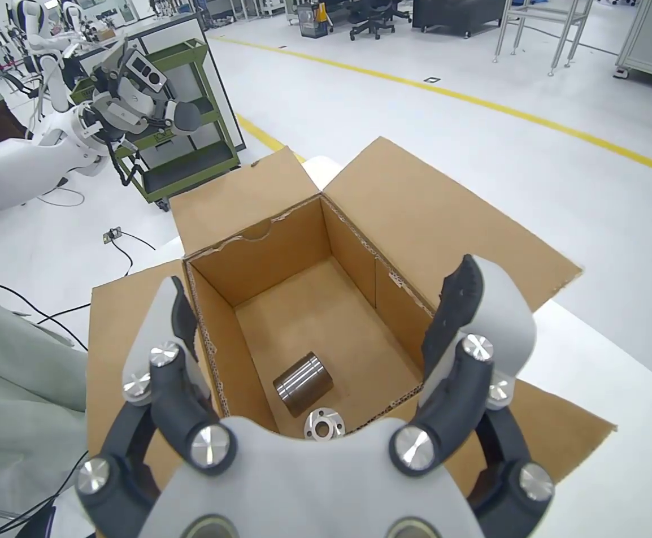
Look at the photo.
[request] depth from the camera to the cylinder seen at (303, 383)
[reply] roughly 14.4 in
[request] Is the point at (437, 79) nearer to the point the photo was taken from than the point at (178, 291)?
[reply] no
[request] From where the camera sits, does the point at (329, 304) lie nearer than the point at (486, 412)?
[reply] no
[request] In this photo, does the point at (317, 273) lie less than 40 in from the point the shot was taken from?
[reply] yes
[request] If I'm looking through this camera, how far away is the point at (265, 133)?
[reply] roughly 83.6 in
